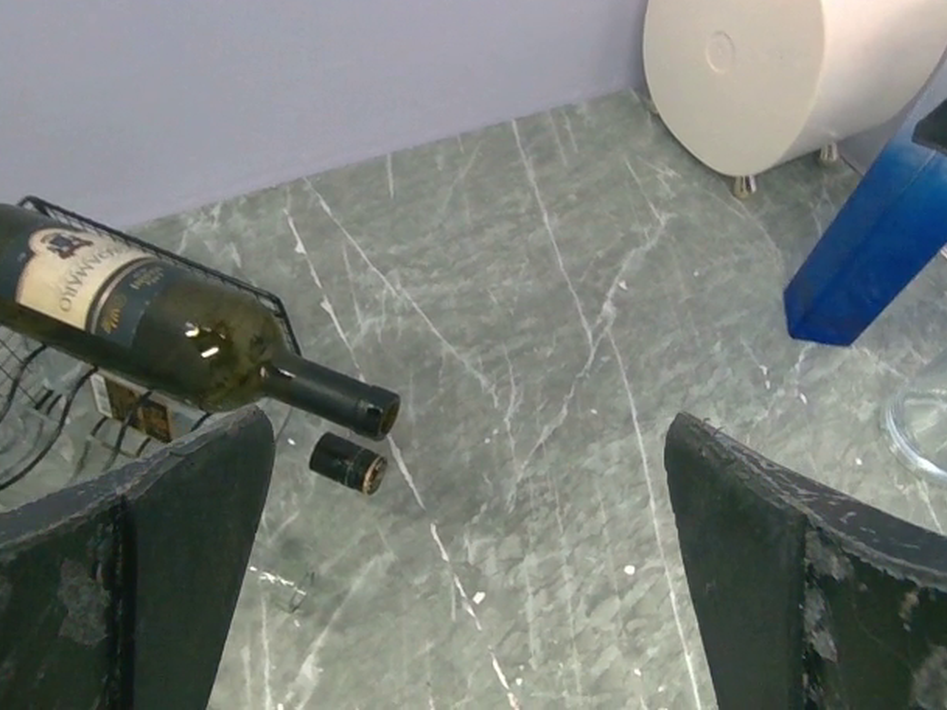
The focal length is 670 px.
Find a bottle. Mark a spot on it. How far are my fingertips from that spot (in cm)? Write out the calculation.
Where the fingertips would meet: at (466, 420), depth ≈ 14.9 cm
Bottle: at (154, 322), depth ≈ 37.4 cm
Forward = object depth − fingertip depth = 37.4 − 14.9 = 22.5 cm
Right of the fingertips ≈ -18.4 cm
Down from the fingertips ≈ -2.8 cm
Total distance = √(forward² + right² + down²) = √(22.5² + (-18.4)² + (-2.8)²) = 29.2 cm
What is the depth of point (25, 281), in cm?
38.3
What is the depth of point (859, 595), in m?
0.075
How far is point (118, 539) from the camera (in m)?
0.083
